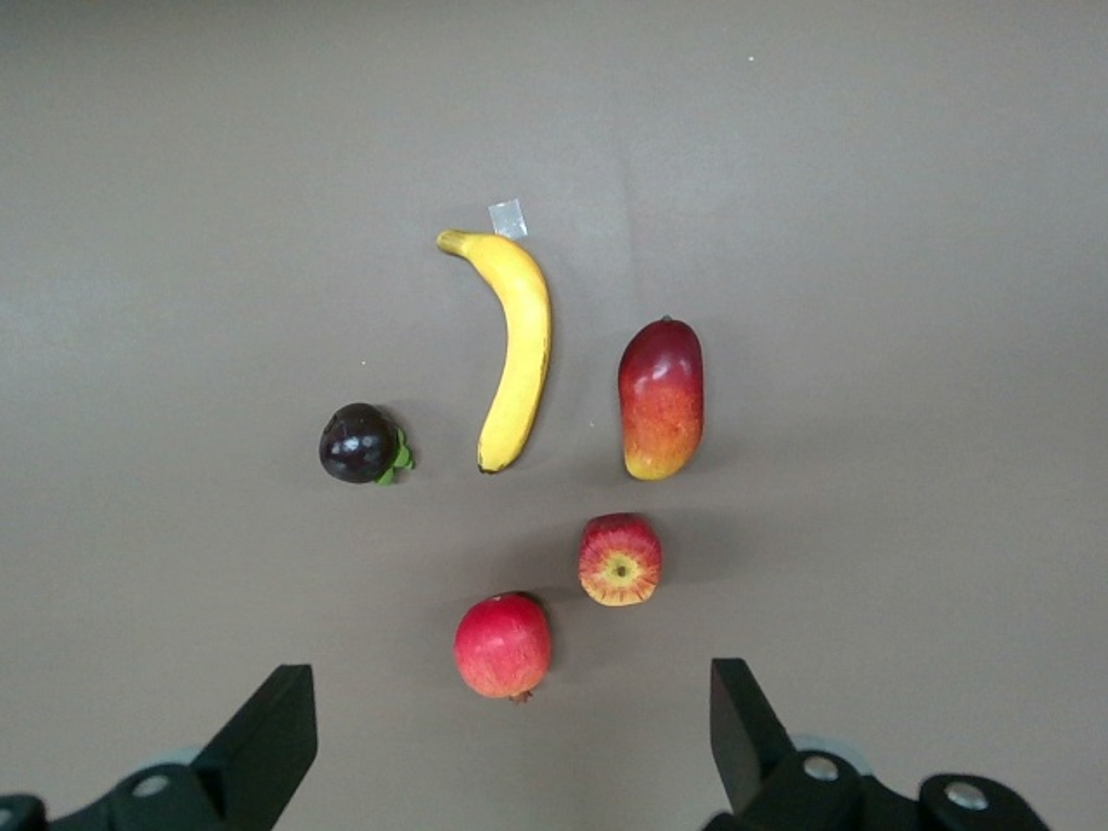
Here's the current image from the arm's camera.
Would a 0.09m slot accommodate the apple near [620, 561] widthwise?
yes
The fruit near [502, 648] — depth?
51.0cm
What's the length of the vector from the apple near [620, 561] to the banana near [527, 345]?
17.5cm
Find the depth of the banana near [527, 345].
50.0cm
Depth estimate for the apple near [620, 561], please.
49.7cm
